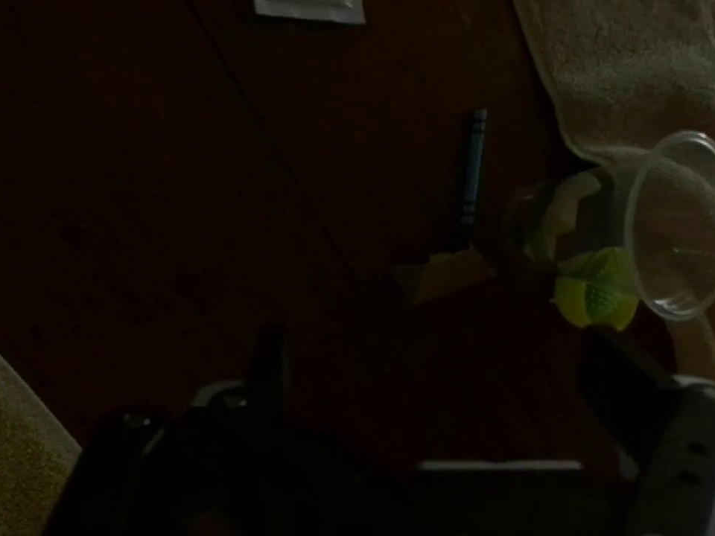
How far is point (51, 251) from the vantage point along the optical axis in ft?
0.800

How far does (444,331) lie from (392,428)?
7.0cm

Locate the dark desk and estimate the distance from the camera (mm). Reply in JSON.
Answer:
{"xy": [137, 185], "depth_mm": 260}

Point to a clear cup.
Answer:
(631, 216)

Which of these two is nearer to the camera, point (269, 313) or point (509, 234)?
point (269, 313)

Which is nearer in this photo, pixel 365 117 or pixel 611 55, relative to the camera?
pixel 365 117

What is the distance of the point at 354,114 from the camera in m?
0.314

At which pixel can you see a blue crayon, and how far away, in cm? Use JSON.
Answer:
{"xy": [473, 167], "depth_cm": 35.3}

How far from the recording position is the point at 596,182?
0.318 m

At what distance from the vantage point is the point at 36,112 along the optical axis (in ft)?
0.778

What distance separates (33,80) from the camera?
23.6 cm

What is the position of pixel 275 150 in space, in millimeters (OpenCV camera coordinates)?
(-44, -63, 293)

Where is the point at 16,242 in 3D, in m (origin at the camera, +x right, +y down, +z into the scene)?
(-0.152, -0.011, 0.237)

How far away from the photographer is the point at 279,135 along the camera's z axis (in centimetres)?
29.3

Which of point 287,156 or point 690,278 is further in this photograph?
point 690,278

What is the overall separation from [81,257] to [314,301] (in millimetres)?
123

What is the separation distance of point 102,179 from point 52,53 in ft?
0.190

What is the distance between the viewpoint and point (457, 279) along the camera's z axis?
334 millimetres

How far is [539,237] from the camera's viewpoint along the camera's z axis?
35.8cm

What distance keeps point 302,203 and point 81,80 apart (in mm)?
122
